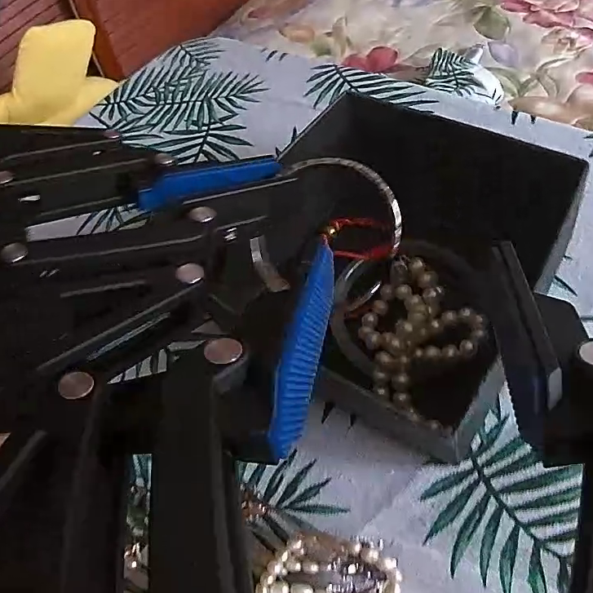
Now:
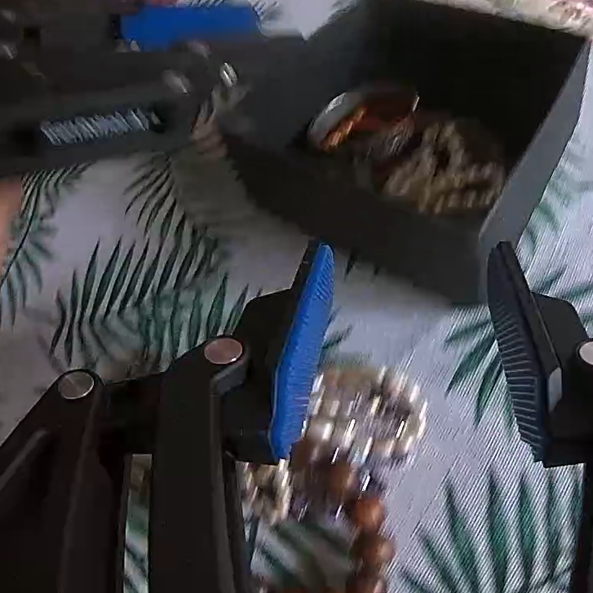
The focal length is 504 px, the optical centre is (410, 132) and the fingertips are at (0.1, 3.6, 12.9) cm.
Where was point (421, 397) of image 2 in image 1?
[395, 567]
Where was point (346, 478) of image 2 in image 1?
out of view
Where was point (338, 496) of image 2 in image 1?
out of view
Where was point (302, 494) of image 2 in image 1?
out of view
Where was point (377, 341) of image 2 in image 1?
[355, 494]
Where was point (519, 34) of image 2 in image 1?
[517, 152]
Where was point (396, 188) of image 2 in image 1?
[371, 338]
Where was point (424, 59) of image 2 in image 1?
[406, 171]
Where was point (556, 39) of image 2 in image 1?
[552, 166]
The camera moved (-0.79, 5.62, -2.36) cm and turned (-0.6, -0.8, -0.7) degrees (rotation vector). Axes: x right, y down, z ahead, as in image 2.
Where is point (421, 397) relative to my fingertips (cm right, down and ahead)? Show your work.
Match in image 1: (395, 567)
Lens distortion: too large to triangulate
Depth by eye ≈ 16.4 cm
Right of the camera ≈ 0.4 cm
Down from the camera ≈ 9.6 cm
From the fingertips = (right, down, depth) − fingertips = (0.4, 9.6, 16.4) − (0.1, 3.6, 12.9) = (0.3, 6.0, 3.5) cm
Between the fingers? no
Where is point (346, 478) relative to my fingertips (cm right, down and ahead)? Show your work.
Match in image 1: out of view, so can't triangulate
Depth by eye ≈ 12.4 cm
Right of the camera ≈ -1.9 cm
Down from the camera ≈ 10.4 cm
From the fingertips = (right, down, depth) − fingertips = (-1.9, 10.4, 12.4) − (0.1, 3.6, 12.9) = (-2.0, 6.8, -0.5) cm
Between the fingers? no
